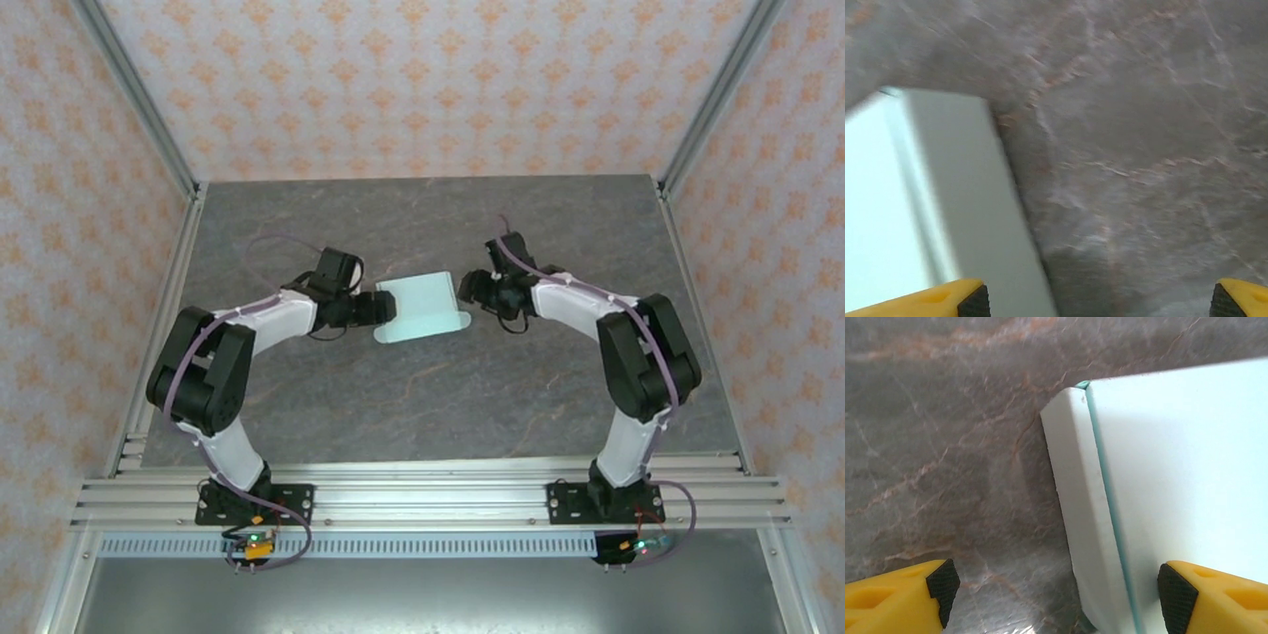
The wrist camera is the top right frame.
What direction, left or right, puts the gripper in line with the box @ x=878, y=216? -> left
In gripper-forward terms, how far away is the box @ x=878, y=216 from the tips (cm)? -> roughly 3.5cm
